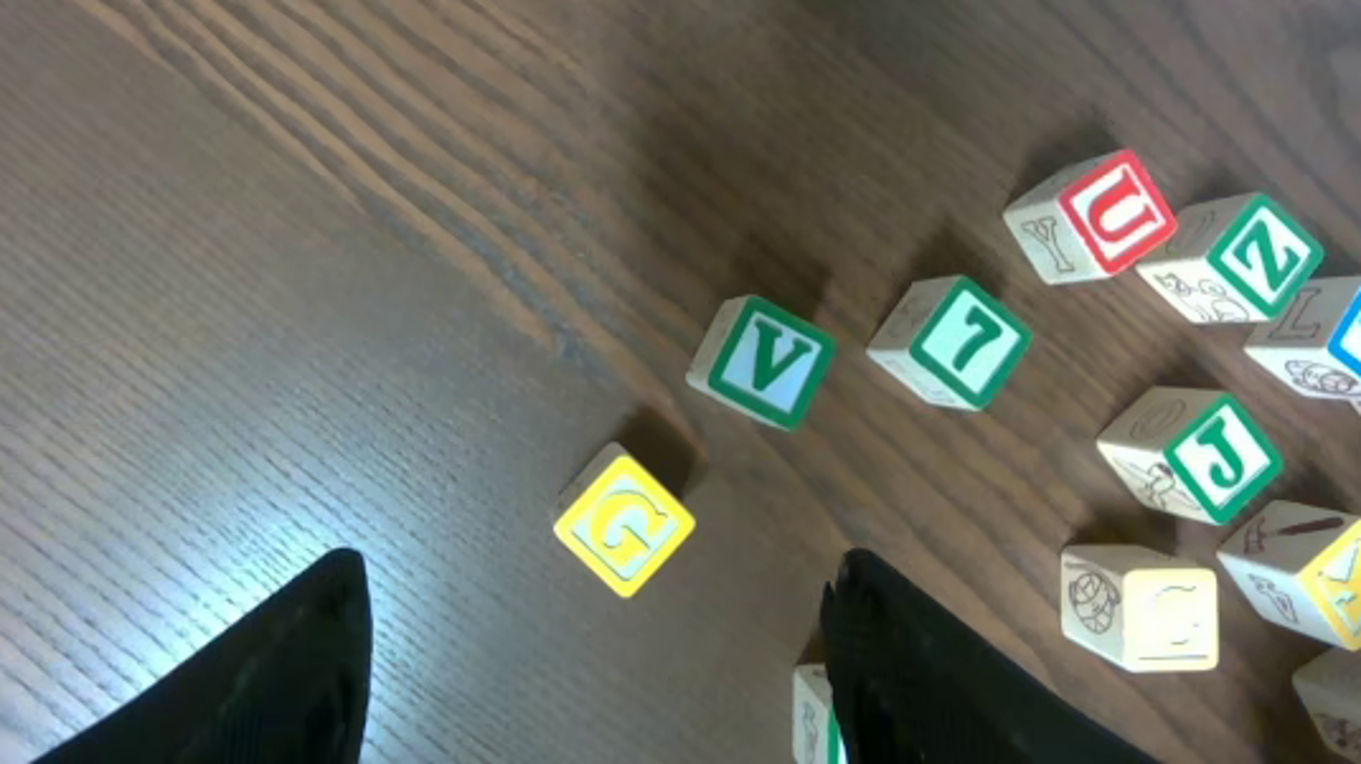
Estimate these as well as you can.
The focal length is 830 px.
Question: How wide is the yellow cube at column 623, row 526, so I know how far to open the claw? No need to be exact.
Answer: 33 mm

Question: How far away does the green-edged cube at column 950, row 343 sit from the point where this was shot? No need to be exact.
Answer: 242 mm

Question: What's the as-the-crow-flies distance from the green-edged cube at column 950, row 343 to the yellow cube at column 623, row 526? No need to be exact.
Answer: 110 mm

